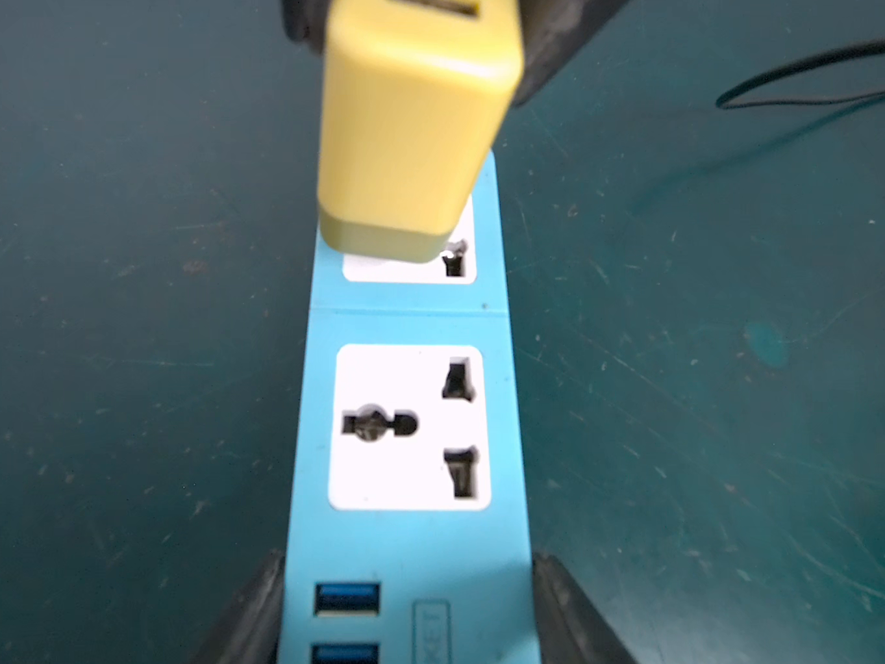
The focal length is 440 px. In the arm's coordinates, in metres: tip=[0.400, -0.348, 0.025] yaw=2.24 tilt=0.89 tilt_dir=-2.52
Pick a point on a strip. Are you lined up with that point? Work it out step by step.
Strip: at (404, 428)
Where the gripper would land if it went straight down: (412, 583)
Gap right in the image ≈ -0.001 m
Gap up in the image ≈ 0.029 m
Image right, in the arm's axes = (cos(yaw), sin(yaw)) = (cos(2.24), sin(2.24)) = (-0.620, 0.784)
Image up, in the arm's axes = (-sin(yaw), cos(yaw)) = (-0.784, -0.620)
Move = gap right × image right + gap up × image up = -0.001 × (-0.620, 0.784) + 0.029 × (-0.784, -0.620) = (-0.022, -0.019) m
New position = tip + move = (0.400, -0.348) + (-0.022, -0.019) = (0.378, -0.367) m
Length of the move = √((-0.022)² + (-0.019)²) = 0.029 m
Lined up (within 0.02 m)? 0.029 ≥ 0.02, so no
